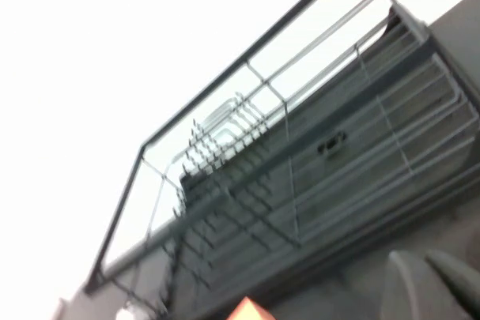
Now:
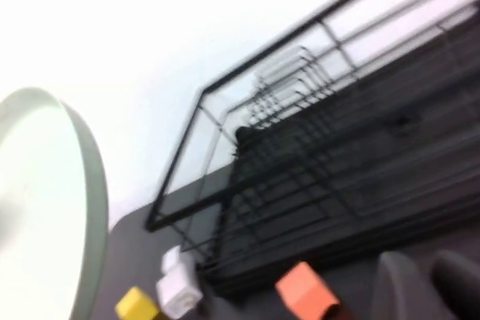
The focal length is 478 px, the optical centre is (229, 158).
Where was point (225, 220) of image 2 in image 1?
[176, 271]
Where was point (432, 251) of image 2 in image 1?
[369, 267]
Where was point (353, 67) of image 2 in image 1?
[282, 101]
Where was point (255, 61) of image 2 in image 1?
[187, 107]
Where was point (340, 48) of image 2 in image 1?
[268, 84]
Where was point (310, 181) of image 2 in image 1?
[249, 218]
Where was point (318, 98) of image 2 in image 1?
[255, 135]
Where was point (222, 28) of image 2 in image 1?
[149, 79]
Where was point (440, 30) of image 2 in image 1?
[356, 53]
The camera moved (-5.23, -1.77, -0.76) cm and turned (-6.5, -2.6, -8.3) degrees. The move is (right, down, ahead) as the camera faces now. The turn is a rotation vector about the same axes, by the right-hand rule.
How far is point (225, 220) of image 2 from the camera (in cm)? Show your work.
In image 1: (176, 271)
Lens distortion: small
With the camera's turn undone = (176, 271) rotated by (6.5, 2.6, 8.3) degrees = (187, 208)
Parallax in x = 187 - 225 = -38 px
Pixels from centre = 187 - 229 = -42 px
Depth = (focal length · move right - pixels from centre · move ahead) / parallax = (478 · (-5.23) - (-42) · (-0.76)) / (-38) = (-2499.94 - 31.92) / (-38) = -2531.86 / (-38) = 66.6 cm
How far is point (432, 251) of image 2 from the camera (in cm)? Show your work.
In image 1: (369, 267)
Lens distortion: small
With the camera's turn undone = (369, 267) rotated by (6.5, 2.6, 8.3) degrees = (376, 233)
Parallax in x = 376 - 432 = -56 px
Pixels from centre = 376 - 229 = 147 px
Depth = (focal length · move right - pixels from centre · move ahead) / parallax = (478 · (-5.23) - 147 · (-0.76)) / (-56) = (-2499.94 - (-111.72)) / (-56) = -2388.22 / (-56) = 42.6 cm
